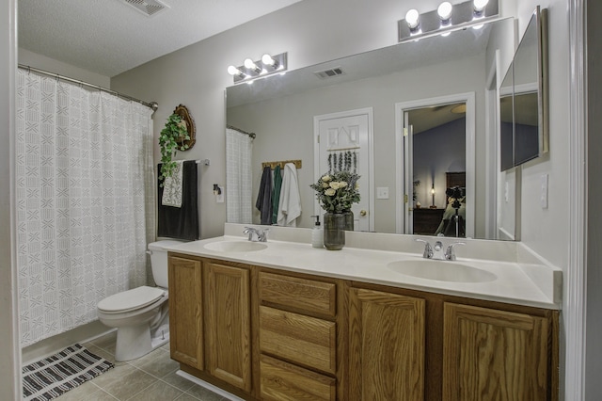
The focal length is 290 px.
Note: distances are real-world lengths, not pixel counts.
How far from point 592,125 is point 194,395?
218 centimetres

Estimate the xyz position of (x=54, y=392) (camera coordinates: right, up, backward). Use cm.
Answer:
(-151, -117, -178)

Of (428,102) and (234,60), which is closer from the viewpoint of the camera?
(428,102)

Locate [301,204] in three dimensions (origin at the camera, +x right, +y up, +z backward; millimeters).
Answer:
(3, -30, -2033)

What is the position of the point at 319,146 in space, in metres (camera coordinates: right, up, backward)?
(0.12, 0.36, -1.95)

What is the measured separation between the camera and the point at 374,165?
176cm

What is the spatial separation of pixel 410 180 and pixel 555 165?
2.54ft

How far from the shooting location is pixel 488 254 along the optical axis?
1458 mm

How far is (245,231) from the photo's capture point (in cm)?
216

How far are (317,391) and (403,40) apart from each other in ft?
6.13

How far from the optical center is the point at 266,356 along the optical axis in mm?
1476

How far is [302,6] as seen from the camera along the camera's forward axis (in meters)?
1.96

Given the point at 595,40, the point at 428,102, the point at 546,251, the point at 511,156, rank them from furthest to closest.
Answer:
the point at 428,102 → the point at 511,156 → the point at 546,251 → the point at 595,40

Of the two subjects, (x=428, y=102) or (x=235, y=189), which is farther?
(x=235, y=189)

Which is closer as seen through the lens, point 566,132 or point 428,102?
point 566,132

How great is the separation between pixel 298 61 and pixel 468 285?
5.57 feet

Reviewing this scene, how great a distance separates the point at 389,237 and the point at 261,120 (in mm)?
1255

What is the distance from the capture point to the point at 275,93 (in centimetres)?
212

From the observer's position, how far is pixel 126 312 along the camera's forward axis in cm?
197

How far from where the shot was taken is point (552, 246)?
96 cm

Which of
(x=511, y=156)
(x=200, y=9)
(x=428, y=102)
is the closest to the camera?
(x=511, y=156)

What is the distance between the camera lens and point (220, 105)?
2.35 m

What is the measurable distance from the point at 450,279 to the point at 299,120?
4.40 feet
